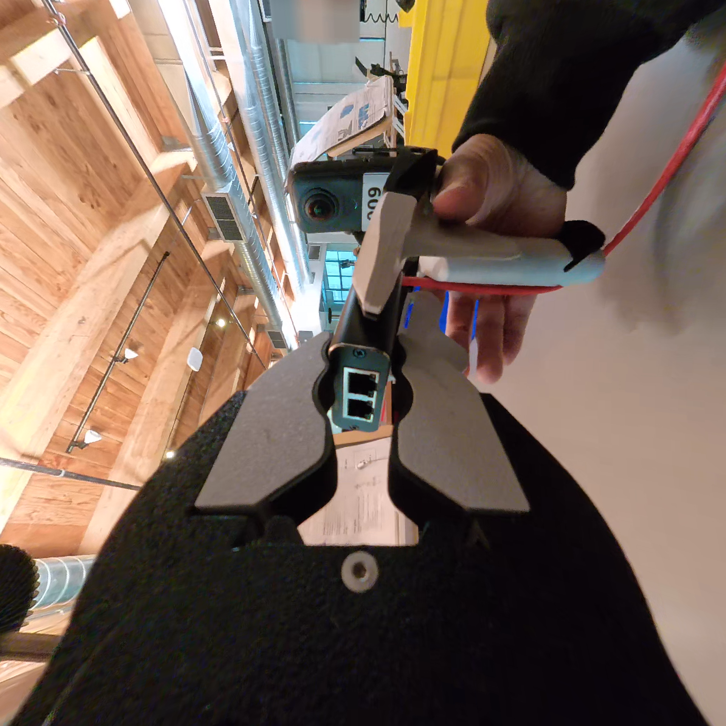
Prompt: So how far away from us is pixel 481,233 in this picture? [inches]
Response: Somewhere near 5.0 in.

Prompt: How far is pixel 24,88 from me, looking through this camera? [inches]
Response: It's roughly 74.3 in from the lens.

Prompt: Between pixel 481,233 and pixel 24,88, how far is it? [inches]
Response: About 127.0 in apart.

